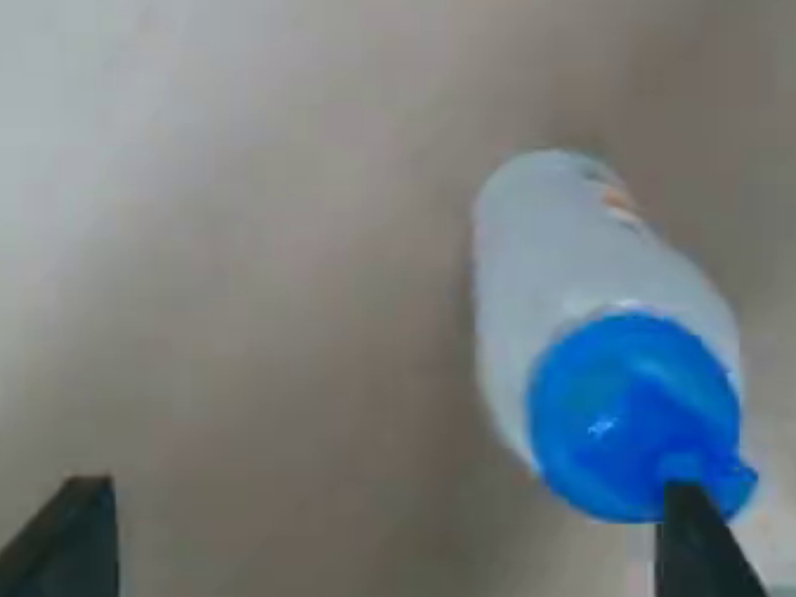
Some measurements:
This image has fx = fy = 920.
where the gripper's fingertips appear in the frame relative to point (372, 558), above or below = above
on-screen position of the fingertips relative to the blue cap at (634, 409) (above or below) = below
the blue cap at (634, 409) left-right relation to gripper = right
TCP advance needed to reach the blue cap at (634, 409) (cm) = 9.0
